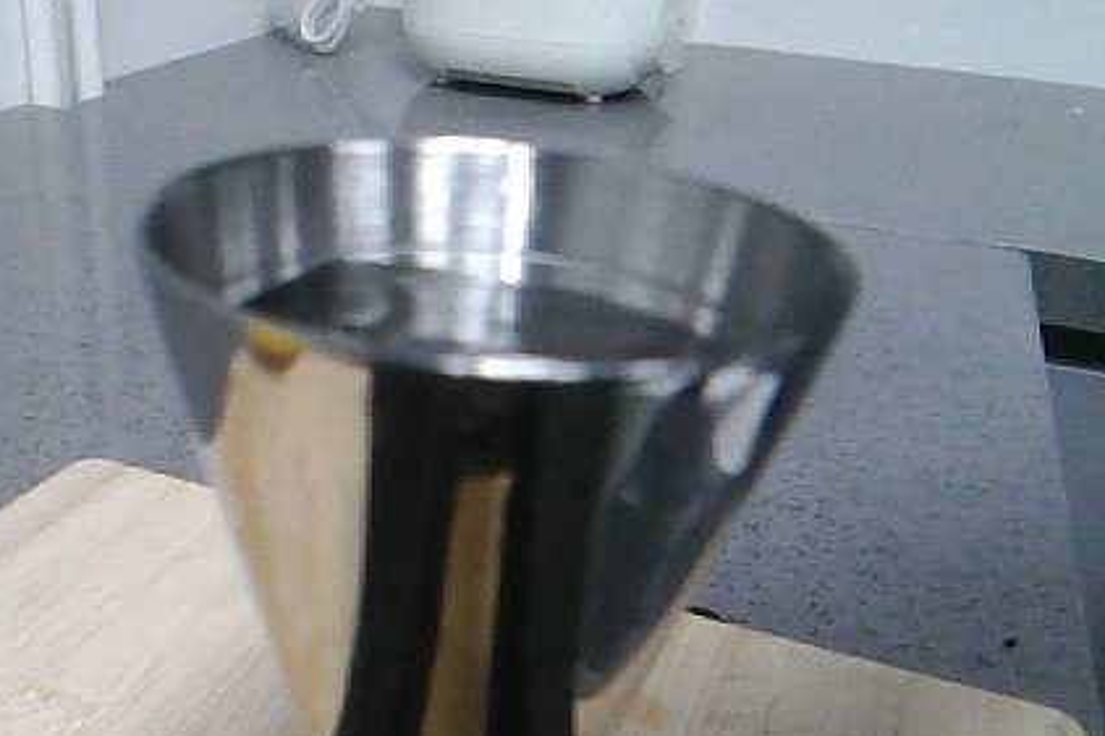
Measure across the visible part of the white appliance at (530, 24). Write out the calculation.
Actual size ~ 21.8 cm
Edge pixels: (404, 24), (687, 24)
Size in pixels = 687 - 404 = 283 px
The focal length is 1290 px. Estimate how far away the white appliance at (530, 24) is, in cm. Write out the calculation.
Depth = focal length * actual size / size in pixels = 1290 * 21.8 / 283 = 99.4 cm
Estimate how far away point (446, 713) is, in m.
0.086
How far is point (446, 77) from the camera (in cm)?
100.9
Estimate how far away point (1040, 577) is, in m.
0.399
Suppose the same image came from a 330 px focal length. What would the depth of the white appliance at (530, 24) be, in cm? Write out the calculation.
Depth = focal length * actual size / size in pixels = 330 * 21.8 / 283 = 25.4 cm
